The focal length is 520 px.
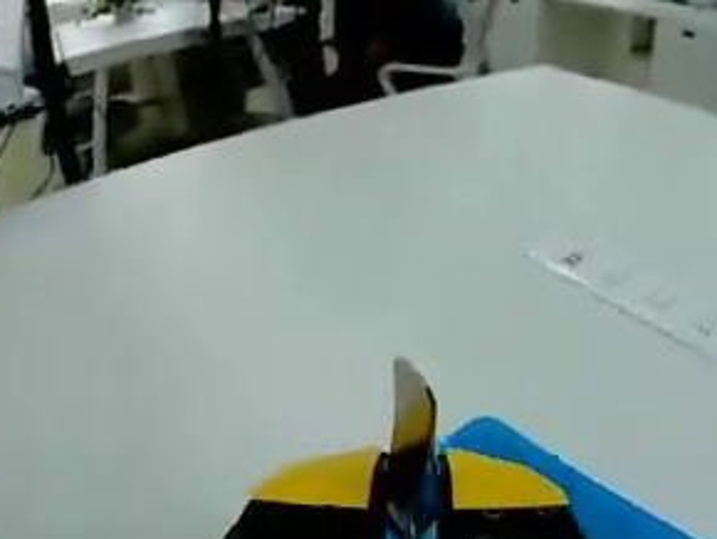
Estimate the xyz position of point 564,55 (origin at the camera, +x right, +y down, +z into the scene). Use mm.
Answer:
(1262, -1294, 2833)

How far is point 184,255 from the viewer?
452 millimetres

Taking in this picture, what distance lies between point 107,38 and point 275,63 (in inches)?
29.84

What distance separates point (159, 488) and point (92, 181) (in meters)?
0.467

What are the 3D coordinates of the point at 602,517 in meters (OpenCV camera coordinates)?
(0.099, 0.109, 0.187)

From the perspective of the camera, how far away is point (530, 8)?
8.482 feet

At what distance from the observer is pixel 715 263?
0.385m

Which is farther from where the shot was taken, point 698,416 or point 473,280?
point 473,280

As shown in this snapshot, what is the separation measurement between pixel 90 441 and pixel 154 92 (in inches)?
104.75

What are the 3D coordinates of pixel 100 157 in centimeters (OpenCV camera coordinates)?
(-97.6, -38.7, 176.1)

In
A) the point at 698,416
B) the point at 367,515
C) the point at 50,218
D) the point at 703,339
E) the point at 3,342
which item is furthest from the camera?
the point at 50,218

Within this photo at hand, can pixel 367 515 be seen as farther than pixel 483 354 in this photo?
No

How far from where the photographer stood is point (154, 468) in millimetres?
270

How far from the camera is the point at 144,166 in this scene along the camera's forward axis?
0.624 metres

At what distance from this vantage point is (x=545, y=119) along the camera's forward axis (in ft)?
2.270

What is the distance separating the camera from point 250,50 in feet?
6.820

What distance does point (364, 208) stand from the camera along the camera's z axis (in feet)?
1.657

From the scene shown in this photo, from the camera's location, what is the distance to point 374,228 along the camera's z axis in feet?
1.553

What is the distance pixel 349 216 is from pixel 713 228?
1.186ft

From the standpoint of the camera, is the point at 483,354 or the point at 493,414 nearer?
the point at 493,414

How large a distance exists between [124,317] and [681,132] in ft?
2.415

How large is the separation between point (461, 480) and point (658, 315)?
322mm

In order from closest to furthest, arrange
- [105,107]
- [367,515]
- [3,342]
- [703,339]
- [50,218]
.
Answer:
[367,515], [703,339], [3,342], [50,218], [105,107]
